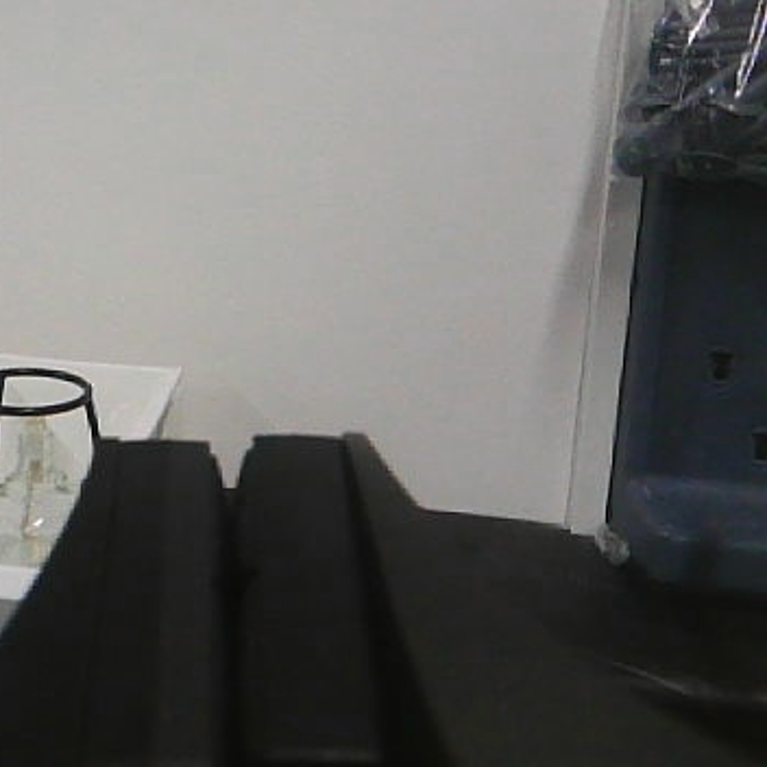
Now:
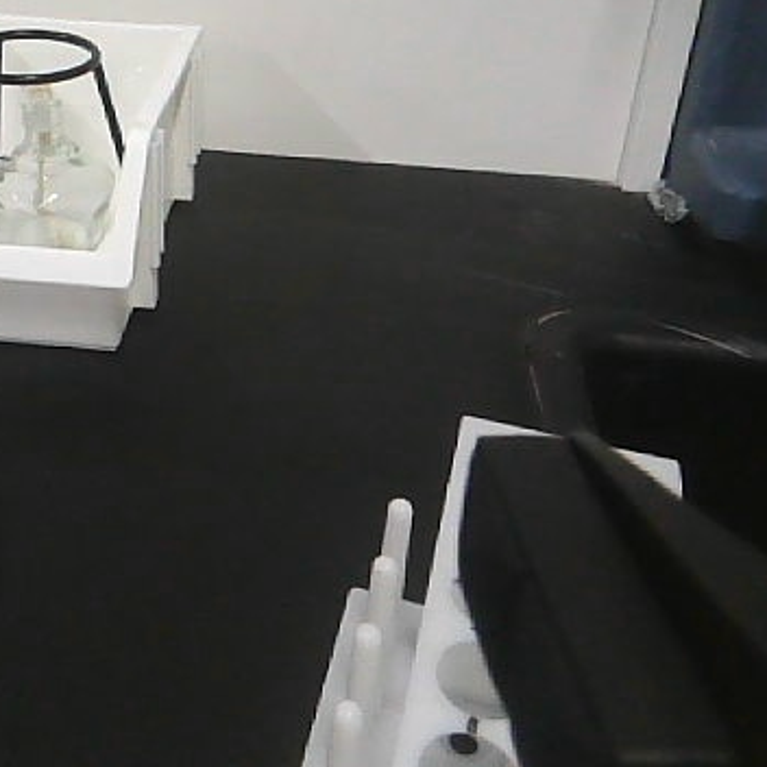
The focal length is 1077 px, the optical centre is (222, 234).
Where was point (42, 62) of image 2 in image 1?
[39, 396]
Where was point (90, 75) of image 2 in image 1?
[81, 409]
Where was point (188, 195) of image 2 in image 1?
hidden
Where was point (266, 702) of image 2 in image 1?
out of view
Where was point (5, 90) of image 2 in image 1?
[3, 421]
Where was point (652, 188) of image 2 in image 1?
[597, 531]
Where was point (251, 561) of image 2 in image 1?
out of view
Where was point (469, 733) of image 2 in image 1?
out of view
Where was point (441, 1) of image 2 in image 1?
[395, 353]
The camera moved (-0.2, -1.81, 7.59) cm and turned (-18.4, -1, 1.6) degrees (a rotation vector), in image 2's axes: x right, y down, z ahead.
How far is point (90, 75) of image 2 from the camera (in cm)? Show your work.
Same point in image 1: (81, 409)
Lens distortion: small
Corrected for the turn = (81, 409) rotated by (18.4, 1, -1.6) degrees = (100, 64)
Disparity in y = 64 - 75 = -11 px
Pixels from centre = 64 - 234 = -170 px
Depth = (focal length * move down - pixels from centre * move ahead) / disparity = (1077 * (-1.81) - (-170) * 7.59) / (-11) = (-1949.37 - (-1290.3)) / (-11) = -659.07 / (-11) = 59.9 cm
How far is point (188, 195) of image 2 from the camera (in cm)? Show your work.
Same point in image 1: hidden, so can't triangulate
Estimated depth ≈ 70.6 cm
